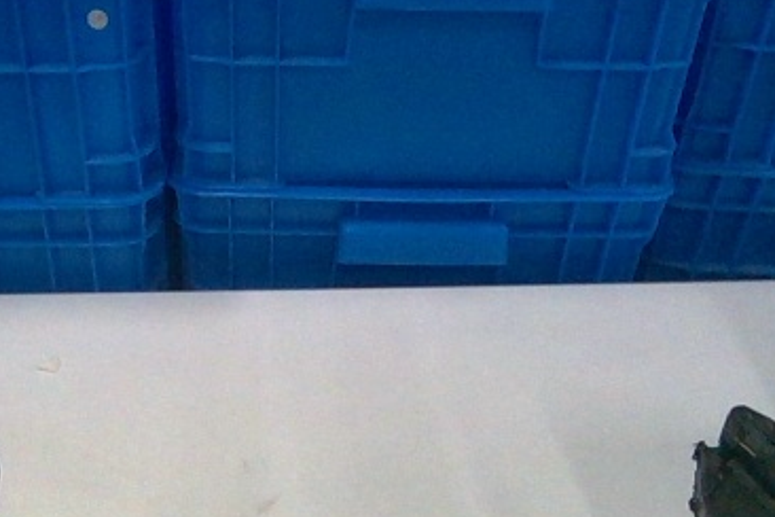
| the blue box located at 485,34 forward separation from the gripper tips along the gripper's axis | 40.0cm |
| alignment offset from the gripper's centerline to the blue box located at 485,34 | right by 10.8cm, down by 6.3cm |
